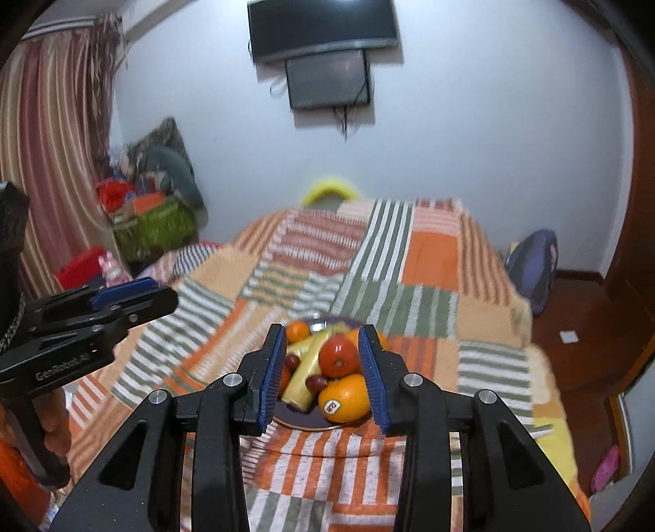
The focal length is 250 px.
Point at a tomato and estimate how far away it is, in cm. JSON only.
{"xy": [337, 355], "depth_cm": 25.5}
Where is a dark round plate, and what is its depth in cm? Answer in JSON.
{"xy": [312, 422], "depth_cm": 25.6}
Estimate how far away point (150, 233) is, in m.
1.233
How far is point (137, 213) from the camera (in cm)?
113.9
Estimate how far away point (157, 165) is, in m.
1.242
